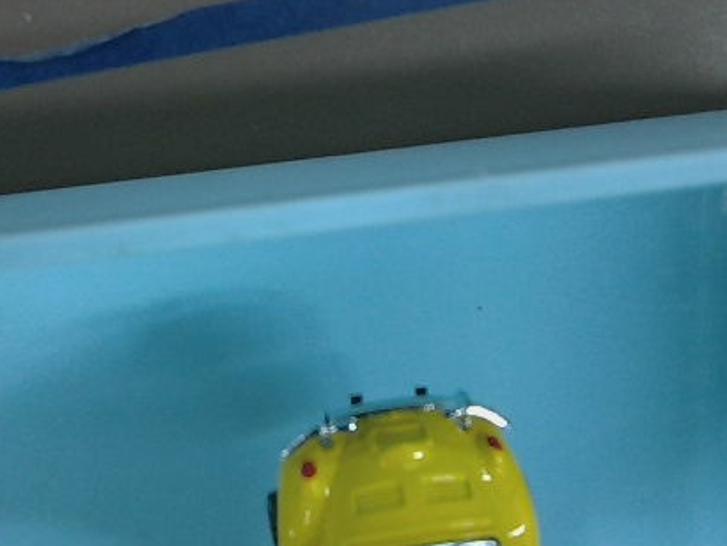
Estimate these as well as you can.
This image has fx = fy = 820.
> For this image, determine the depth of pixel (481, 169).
121 millimetres
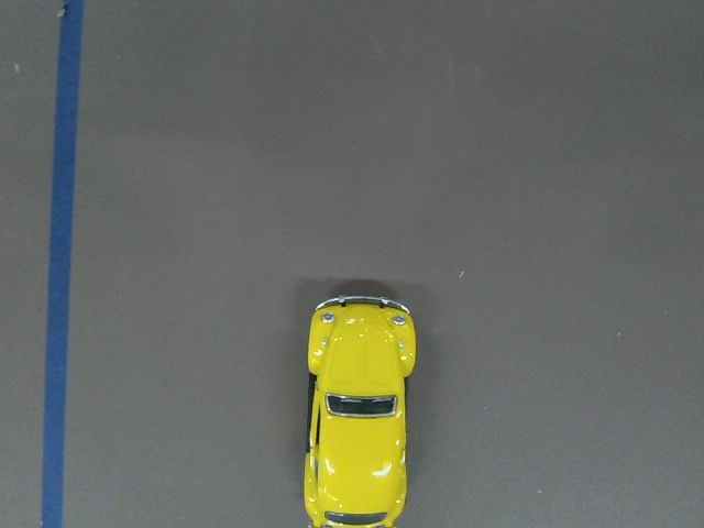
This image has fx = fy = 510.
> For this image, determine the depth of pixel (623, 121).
246 millimetres
